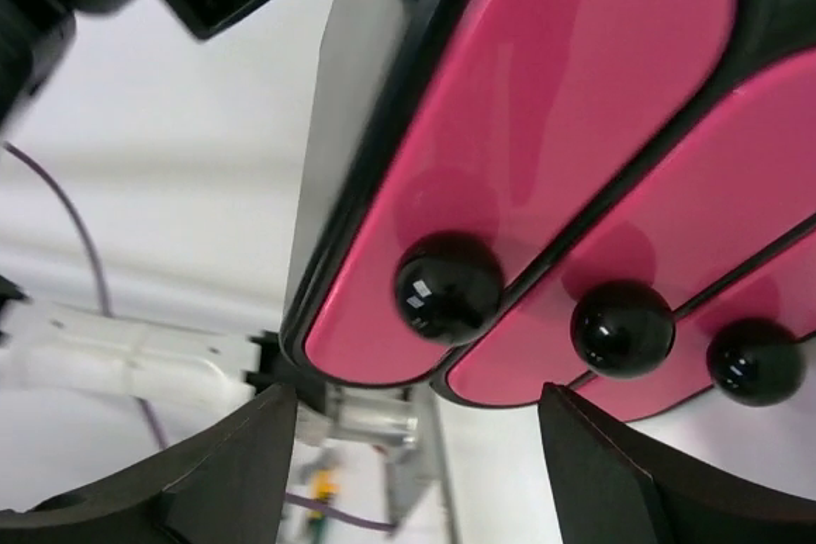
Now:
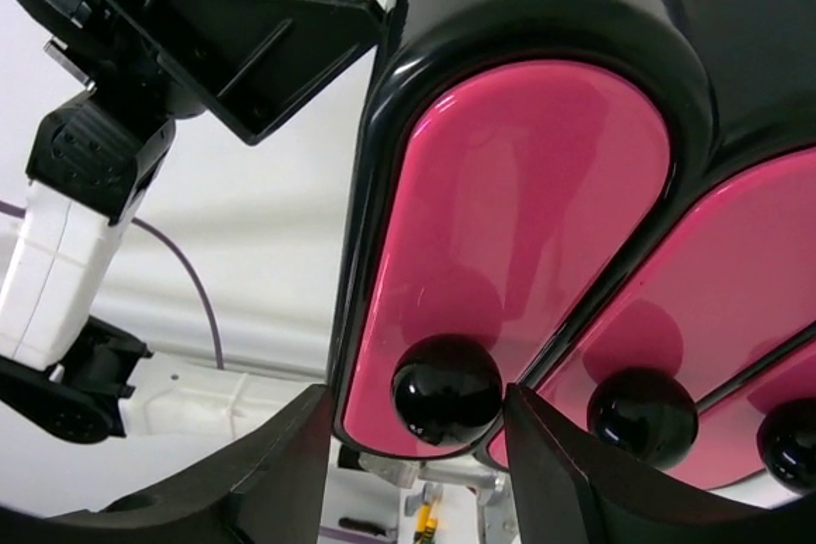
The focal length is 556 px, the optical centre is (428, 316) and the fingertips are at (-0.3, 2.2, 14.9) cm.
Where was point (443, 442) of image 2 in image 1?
[439, 338]
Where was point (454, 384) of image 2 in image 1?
[461, 281]
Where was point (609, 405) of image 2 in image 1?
[595, 315]
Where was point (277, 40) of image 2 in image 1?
out of view
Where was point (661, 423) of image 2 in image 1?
[645, 330]
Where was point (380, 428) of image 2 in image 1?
[348, 347]
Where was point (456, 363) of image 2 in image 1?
[467, 258]
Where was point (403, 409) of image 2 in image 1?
[406, 304]
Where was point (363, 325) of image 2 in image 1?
[360, 225]
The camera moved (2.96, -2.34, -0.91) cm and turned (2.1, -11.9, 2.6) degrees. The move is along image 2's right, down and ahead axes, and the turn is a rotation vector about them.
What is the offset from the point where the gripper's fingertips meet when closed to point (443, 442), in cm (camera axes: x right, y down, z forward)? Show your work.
Match in image 1: (439, 338)
Lens distortion: small
Without the rotation = (439, 338) rotated by (-2.1, 11.9, -2.6) degrees = (558, 356)
Disparity in x = 558 - 443 = 115 px
Pixels from centre = 558 - 428 = 130 px
Depth = (focal length · move right - pixels from centre · move ahead) / disparity = (556 · 2.96 - 130 · (-0.91)) / 115 = (1645.76 - (-118.3)) / 115 = 1764.06 / 115 = 15.3 cm
Right of the camera = (x - centre x) · depth / focal length = (443 - 428) · 15.3 / 556 = 0.4 cm
Down from the camera = (y - centre y) · depth / focal length = (442 - 316) · 15.3 / 556 = 3.5 cm
Offset = (right, down, depth) - fingertips = (0.4, 3.5, 15.3) - (-0.3, 2.2, 14.9) = (0.7, 1.3, 0.4) cm
Between the fingers? maybe
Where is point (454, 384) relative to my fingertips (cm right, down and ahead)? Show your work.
Match in image 1: (461, 281)
Lens distortion: small
Without the rotation = (461, 281) rotated by (-2.1, 11.9, -2.6) degrees = (579, 296)
Disparity in x = 579 - 454 = 125 px
Pixels from centre = 579 - 428 = 151 px
Depth = (focal length · move right - pixels from centre · move ahead) / disparity = (556 · 2.96 - 151 · (-0.91)) / 125 = (1645.76 - (-137.41)) / 125 = 1783.17 / 125 = 14.3 cm
Right of the camera = (x - centre x) · depth / focal length = (454 - 428) · 14.3 / 556 = 0.7 cm
Down from the camera = (y - centre y) · depth / focal length = (384 - 316) · 14.3 / 556 = 1.7 cm
Offset = (right, down, depth) - fingertips = (0.7, 1.7, 14.3) - (-0.3, 2.2, 14.9) = (1.0, -0.5, -0.6) cm
Between the fingers? yes
